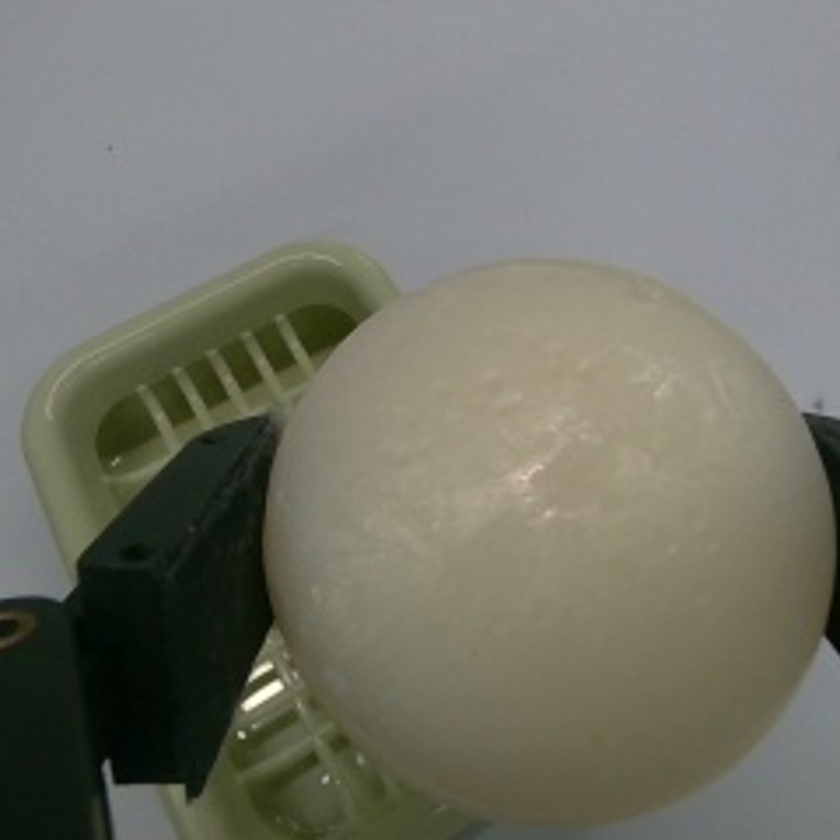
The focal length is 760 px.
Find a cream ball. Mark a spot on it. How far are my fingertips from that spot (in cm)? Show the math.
Where the fingertips would meet: at (520, 470), depth ≈ 11.4 cm
Cream ball: at (551, 533), depth ≈ 7.3 cm
Forward = object depth - fingertip depth = 7.3 - 11.4 = -4.1 cm
Right of the fingertips ≈ 0.0 cm
Down from the fingertips ≈ 0.3 cm
Distance = √(forward² + right² + down²) = √((-4.1)² + 0.0² + 0.3²) = 4.1 cm
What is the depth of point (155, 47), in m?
0.241
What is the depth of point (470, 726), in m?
0.072
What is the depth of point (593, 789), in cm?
7.3
